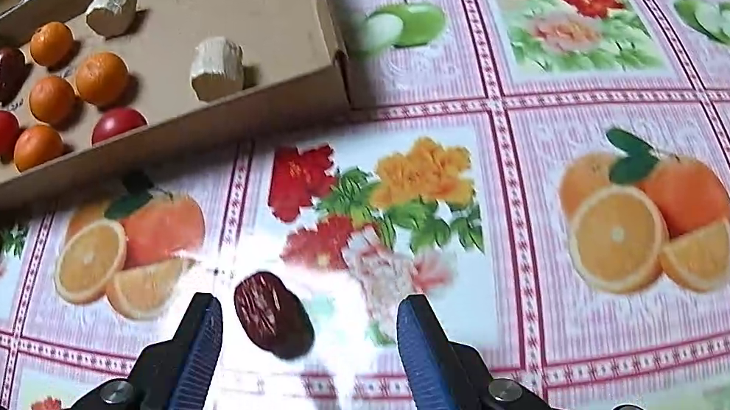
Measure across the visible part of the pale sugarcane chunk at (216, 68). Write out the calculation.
True size ≈ 2.6 cm
Edge pixels: (190, 70), (242, 67)
Apparent size = √((242 − 190)² + (70 − 67)²) = 52 px
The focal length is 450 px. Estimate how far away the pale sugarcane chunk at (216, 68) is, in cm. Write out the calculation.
Distance = focal length × true size ÷ apparent size = 450 × 2.6 ÷ 52 = 22.5 cm
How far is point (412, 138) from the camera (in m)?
0.198
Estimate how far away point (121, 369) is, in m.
0.177
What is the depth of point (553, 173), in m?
0.170
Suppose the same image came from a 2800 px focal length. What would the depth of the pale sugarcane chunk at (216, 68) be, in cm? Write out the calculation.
Distance = focal length × true size ÷ apparent size = 2800 × 2.6 ÷ 52 = 140.0 cm
